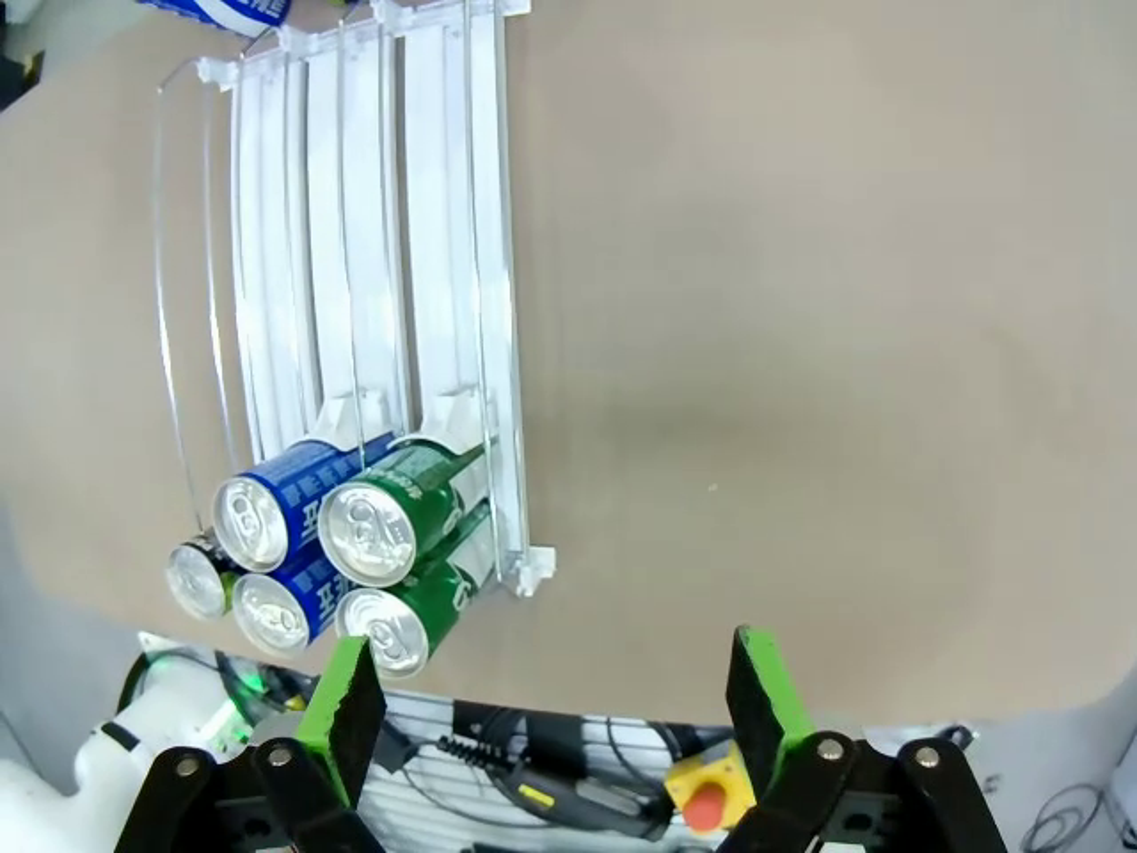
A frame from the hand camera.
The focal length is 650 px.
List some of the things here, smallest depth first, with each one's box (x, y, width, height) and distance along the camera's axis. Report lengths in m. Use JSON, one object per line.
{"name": "green soda can", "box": [318, 437, 171, 151], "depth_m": 0.282}
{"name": "green soda can", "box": [336, 503, 160, 176], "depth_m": 0.293}
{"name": "blue soda can", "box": [213, 432, 180, 140], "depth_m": 0.298}
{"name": "blue soda can", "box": [233, 544, 119, 114], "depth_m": 0.312}

